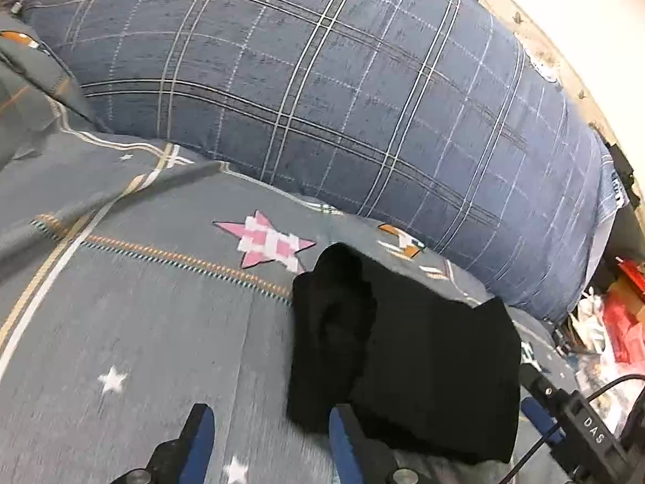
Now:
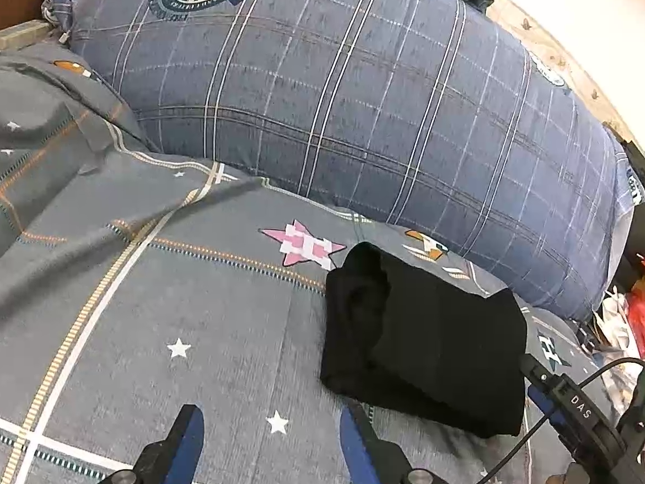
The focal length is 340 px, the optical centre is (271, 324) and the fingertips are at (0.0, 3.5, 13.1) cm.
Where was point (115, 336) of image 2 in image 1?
[37, 365]
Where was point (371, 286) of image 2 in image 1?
[351, 301]
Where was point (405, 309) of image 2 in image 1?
[392, 330]
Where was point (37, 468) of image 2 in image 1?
out of view
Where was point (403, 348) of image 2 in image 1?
[388, 380]
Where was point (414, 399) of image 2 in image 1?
[397, 435]
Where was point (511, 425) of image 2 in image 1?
[503, 453]
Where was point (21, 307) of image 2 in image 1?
out of view
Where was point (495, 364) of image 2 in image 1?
[488, 383]
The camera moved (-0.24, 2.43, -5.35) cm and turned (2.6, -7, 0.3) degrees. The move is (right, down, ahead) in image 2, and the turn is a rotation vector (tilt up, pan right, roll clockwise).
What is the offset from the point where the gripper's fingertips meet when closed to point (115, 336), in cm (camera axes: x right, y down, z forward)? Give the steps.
Match in image 1: (37, 365)
Lens distortion: too large to triangulate
Depth by eye ≈ 23.8 cm
Right of the camera ≈ -11.8 cm
Down from the camera ≈ 0.9 cm
Offset = (right, down, depth) - fingertips = (-11.8, 0.9, 23.8) - (0.0, 3.5, 13.1) = (-11.8, -2.6, 10.7) cm
Is that point where the fingertips would close? no
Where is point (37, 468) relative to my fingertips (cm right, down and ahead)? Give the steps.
Match in image 1: out of view, so can't triangulate
Depth by eye ≈ 17.0 cm
Right of the camera ≈ -15.4 cm
Down from the camera ≈ 9.5 cm
Offset = (right, down, depth) - fingertips = (-15.4, 9.5, 17.0) - (0.0, 3.5, 13.1) = (-15.4, 6.0, 3.9) cm
Is that point where the fingertips would close? no
